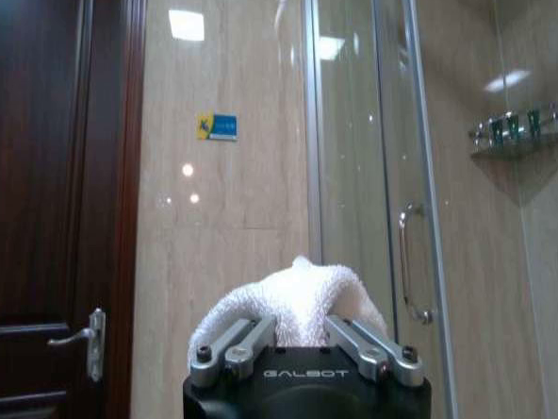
### Check if the spot at pixel column 259, row 272 is closer to camera than the spot at pixel column 410, row 226.
No.

### I'd like the distance from the camera to the spot at pixel column 508, row 137. [cm]
105.5 cm.

### distance from camera to the spot at pixel column 391, row 189? [cm]
57.5 cm.

### Please tell me the depth of the spot at pixel column 160, row 97 as seen from the camera. [cm]
89.6 cm.

### i need the depth for the spot at pixel column 500, row 293
[cm]
106.0 cm.

